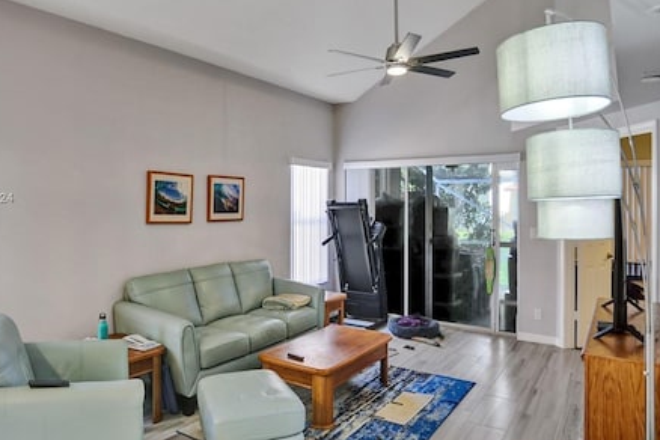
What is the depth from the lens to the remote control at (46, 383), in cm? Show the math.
Edges: (28, 384), (69, 383)
Physical size across the view ≈ 19.4 cm
Size in pixels = √((69 - 28)² + (384 - 383)²) = 41 px
Focal length ≈ 460 px
Distance = focal length · physical size / size in pixels = 460 · 19.4 / 41 = 217.7 cm
